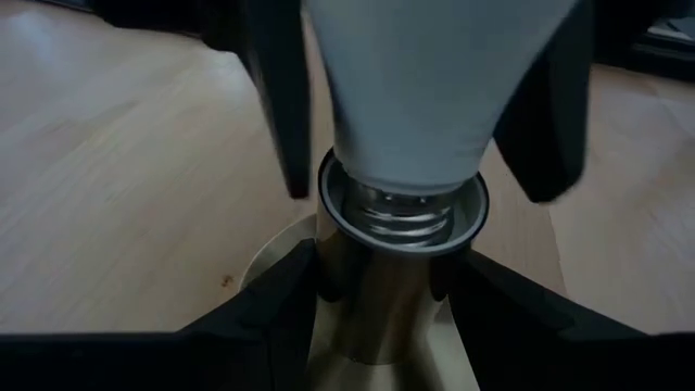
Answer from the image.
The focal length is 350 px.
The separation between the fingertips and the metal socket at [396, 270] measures 30 mm.
